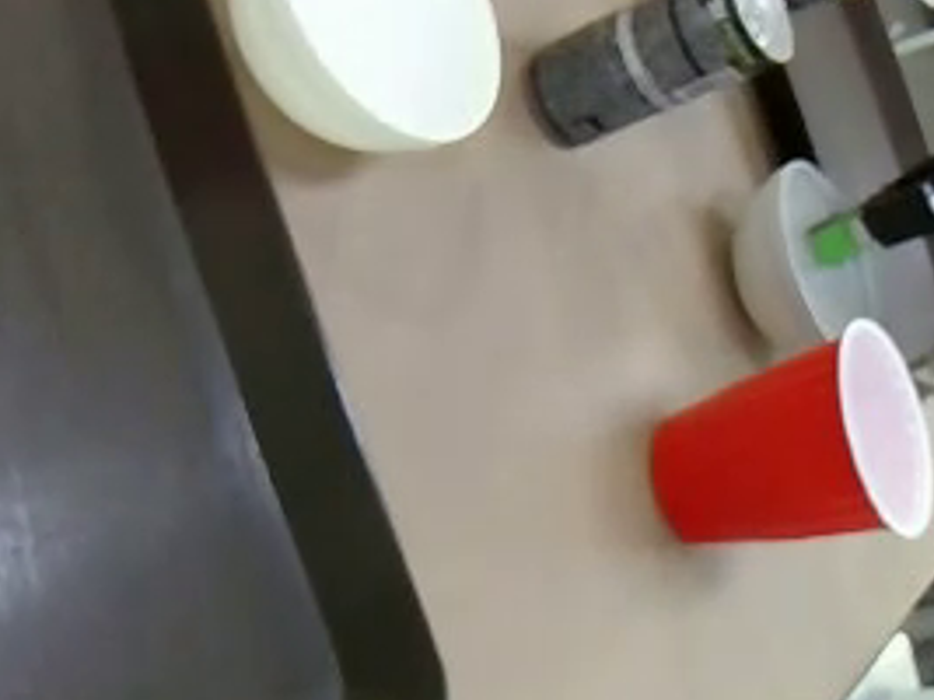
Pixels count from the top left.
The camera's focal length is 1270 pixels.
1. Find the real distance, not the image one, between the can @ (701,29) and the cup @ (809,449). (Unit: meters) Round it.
I get 0.18m.
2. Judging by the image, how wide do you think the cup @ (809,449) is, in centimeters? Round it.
I'd estimate 8cm.
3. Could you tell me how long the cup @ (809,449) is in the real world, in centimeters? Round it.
Approximately 13cm.
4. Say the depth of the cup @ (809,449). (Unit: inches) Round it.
Estimated at 20in.
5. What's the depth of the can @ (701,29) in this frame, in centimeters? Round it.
About 51cm.
